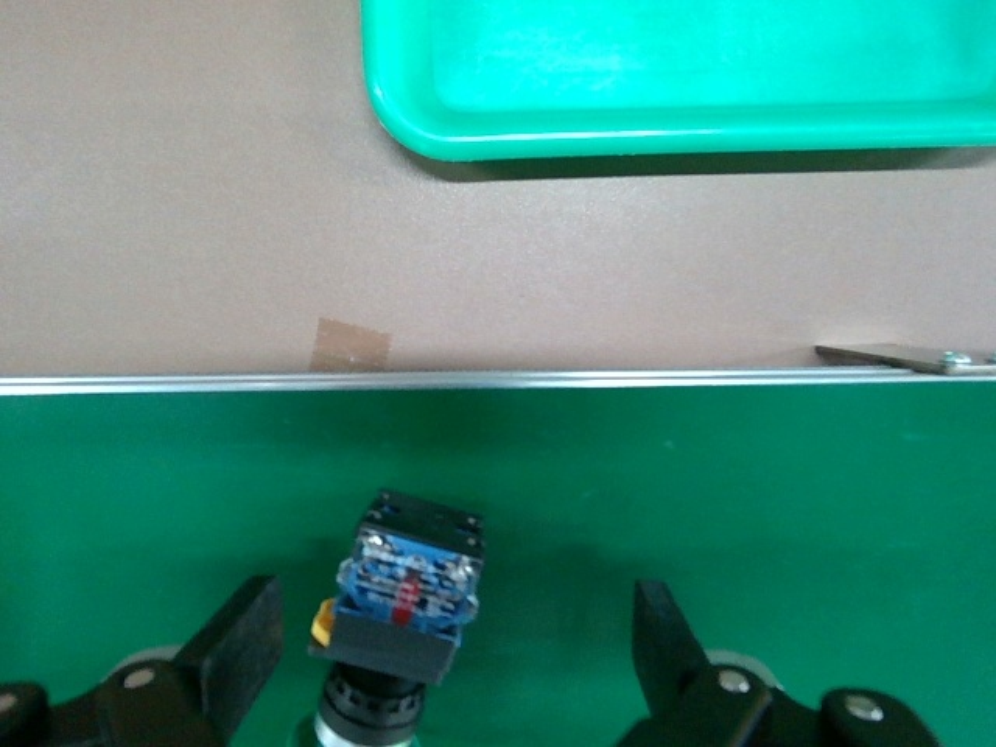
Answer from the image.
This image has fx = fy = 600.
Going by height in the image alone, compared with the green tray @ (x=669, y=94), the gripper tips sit lower.
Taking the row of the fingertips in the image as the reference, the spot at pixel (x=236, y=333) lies above it.
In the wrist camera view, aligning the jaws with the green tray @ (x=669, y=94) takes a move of 7cm right and 16cm up.
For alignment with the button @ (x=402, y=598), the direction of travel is left.
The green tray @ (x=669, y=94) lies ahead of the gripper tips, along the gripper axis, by 8cm.
